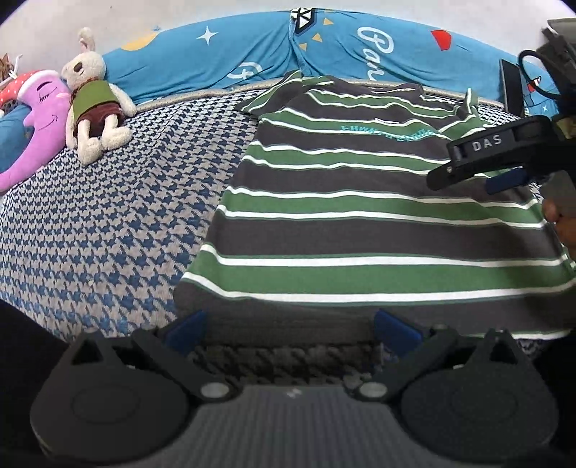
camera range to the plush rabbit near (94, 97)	37.3 cm
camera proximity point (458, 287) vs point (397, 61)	Point (458, 287)
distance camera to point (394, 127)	35.6 cm
